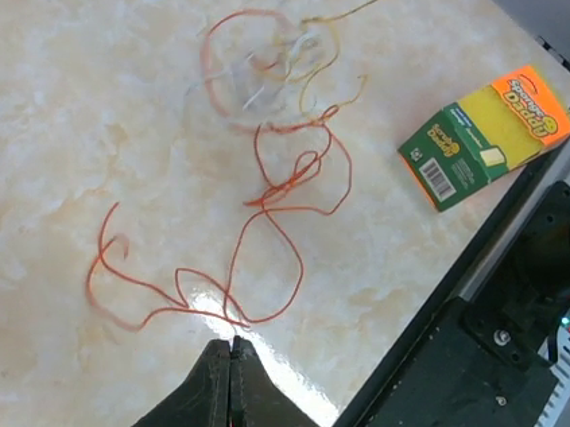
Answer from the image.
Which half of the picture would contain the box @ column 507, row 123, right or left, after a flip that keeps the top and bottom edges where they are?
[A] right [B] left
B
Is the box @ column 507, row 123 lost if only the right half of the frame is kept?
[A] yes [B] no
B
